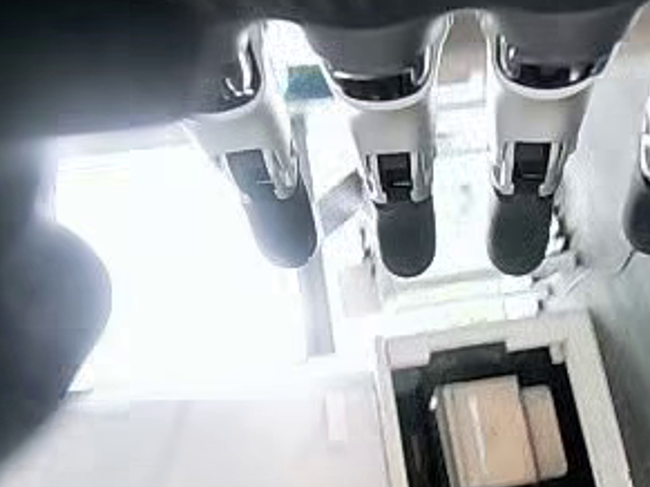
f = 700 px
Say whether the surface at x=101, y=313 is located less than 200 mm from the camera that shot this. (Y/N) Answer: Y
how far away is the surface at x=215, y=21 from the camera in this shot
Tell me briefly. Answer: Somewhere near 78 mm.
Is the surface at x=646, y=159 farther from the camera than the surface at x=601, y=5? (Y/N) Answer: Y
What's the camera's distance to the surface at x=325, y=39? Tell me briefly. Answer: The surface at x=325, y=39 sits about 95 mm away.
What's the camera's distance to the surface at x=264, y=90? Tell me briefly. Answer: Around 129 mm.
